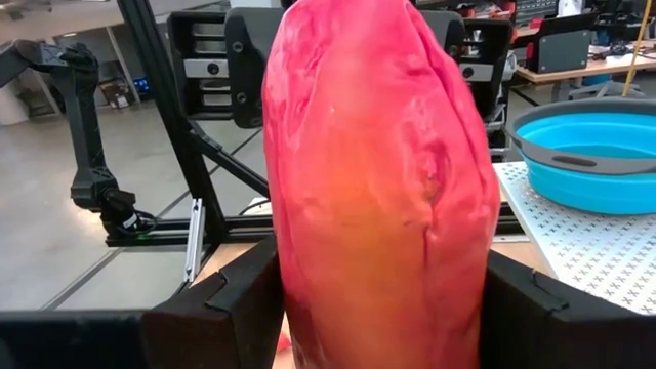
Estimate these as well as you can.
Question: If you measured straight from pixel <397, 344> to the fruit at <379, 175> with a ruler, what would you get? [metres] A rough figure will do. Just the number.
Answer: 0.04

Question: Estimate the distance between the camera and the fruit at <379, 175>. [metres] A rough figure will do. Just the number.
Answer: 0.07

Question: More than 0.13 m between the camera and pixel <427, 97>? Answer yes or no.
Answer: No

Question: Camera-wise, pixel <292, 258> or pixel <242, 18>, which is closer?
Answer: pixel <292, 258>

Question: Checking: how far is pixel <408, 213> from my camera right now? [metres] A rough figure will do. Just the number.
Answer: 0.07

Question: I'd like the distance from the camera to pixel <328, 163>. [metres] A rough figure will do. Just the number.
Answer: 0.07

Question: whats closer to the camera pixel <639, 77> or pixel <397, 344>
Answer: pixel <397, 344>

